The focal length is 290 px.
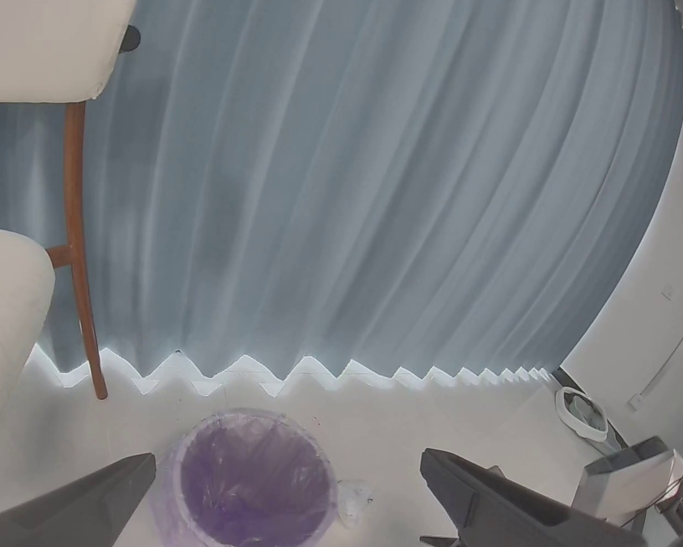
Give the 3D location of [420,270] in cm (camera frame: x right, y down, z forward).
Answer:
(22.8, -1.0, 83.4)

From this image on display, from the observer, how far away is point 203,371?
0.645m

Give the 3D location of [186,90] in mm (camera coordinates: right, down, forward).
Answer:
(-228, -304, 379)

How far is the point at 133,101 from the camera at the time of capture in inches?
14.71

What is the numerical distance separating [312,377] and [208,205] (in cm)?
61.1

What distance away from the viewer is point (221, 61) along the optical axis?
41.0cm

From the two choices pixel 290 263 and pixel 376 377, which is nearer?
pixel 290 263

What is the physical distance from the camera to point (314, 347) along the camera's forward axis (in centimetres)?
90.1

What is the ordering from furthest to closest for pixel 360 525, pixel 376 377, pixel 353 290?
pixel 376 377 → pixel 353 290 → pixel 360 525

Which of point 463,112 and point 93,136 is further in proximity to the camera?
point 463,112

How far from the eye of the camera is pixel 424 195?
70.1cm

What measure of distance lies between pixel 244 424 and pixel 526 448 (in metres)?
1.248

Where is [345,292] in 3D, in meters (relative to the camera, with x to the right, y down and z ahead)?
(0.014, 0.053, 0.825)

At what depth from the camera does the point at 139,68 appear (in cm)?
35.3

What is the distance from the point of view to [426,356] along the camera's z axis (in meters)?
1.054

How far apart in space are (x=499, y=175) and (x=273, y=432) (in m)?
0.813

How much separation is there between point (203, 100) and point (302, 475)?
63.0 cm

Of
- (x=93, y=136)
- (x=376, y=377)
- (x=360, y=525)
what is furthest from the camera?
(x=376, y=377)

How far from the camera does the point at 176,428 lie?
0.517 metres

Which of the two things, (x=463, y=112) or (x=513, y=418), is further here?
(x=513, y=418)

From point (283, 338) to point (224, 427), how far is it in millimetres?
374

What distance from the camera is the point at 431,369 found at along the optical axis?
121.4cm

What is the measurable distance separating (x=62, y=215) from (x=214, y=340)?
0.417m
